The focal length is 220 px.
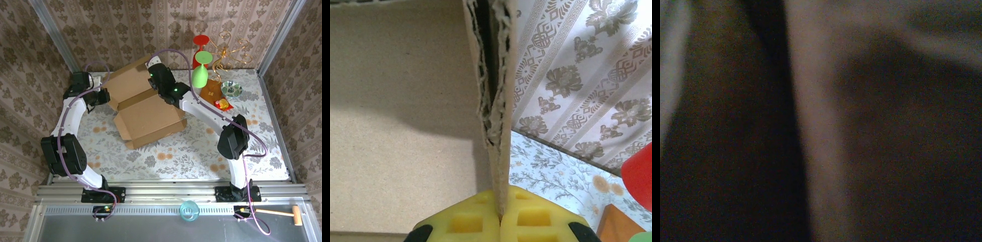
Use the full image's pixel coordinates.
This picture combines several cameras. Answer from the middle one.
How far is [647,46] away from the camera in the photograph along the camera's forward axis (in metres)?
0.307

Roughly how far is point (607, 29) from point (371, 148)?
0.338 m

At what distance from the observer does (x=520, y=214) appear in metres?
0.071

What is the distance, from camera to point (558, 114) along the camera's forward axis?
44.7 centimetres

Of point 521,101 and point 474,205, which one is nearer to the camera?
point 474,205

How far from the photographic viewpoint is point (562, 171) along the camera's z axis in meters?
0.463

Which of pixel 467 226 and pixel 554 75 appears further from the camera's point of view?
pixel 554 75

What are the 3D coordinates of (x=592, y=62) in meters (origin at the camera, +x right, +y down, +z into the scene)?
(0.168, -0.097, 0.350)

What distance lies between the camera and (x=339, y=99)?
4.69 inches

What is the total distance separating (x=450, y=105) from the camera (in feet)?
0.388

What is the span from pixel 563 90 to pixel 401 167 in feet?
1.112

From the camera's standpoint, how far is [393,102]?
0.390 ft

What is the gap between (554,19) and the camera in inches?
12.67

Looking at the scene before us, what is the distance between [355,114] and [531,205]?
0.109 m

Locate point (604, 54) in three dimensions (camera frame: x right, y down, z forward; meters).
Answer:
(0.181, -0.106, 0.335)

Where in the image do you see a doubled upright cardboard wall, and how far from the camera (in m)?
[498,122], 0.055 m

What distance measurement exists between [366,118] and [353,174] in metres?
0.046

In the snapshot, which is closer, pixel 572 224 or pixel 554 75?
pixel 572 224
